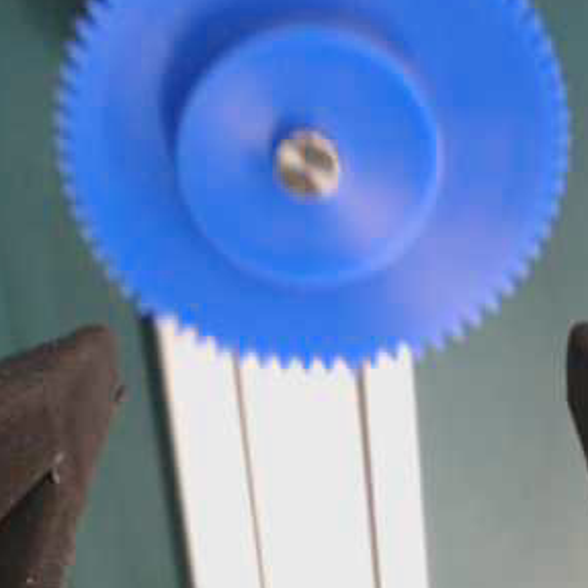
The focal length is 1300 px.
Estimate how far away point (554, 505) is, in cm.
36.7
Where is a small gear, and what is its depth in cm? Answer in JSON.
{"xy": [314, 113], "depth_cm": 24.7}
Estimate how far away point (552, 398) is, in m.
0.356
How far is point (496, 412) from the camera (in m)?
0.357
